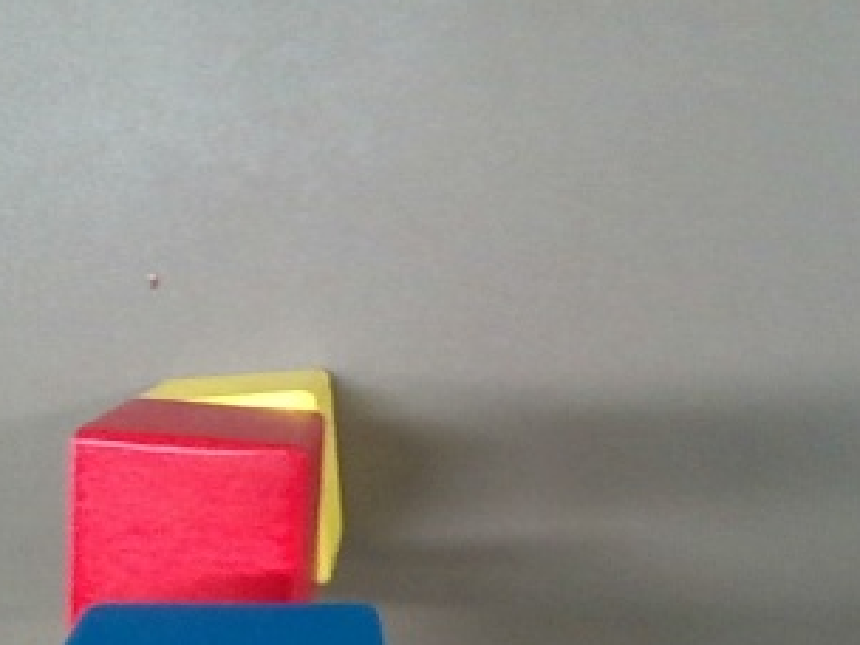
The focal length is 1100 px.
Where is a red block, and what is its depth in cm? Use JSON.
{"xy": [193, 496], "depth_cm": 21.2}
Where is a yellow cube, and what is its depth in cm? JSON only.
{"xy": [301, 391], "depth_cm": 29.2}
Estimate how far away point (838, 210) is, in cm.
29.5
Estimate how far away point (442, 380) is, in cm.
31.3
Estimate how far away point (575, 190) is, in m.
0.30
